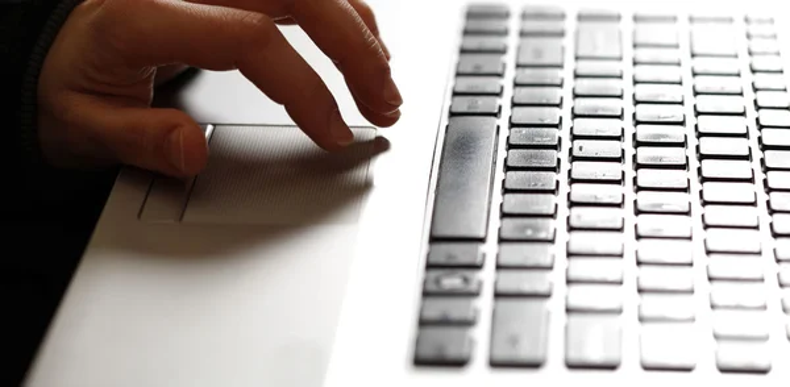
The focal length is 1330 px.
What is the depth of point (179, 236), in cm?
98.7
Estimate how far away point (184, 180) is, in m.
1.04
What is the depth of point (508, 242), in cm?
93.0
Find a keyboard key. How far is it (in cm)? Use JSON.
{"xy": [465, 179], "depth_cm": 98.7}
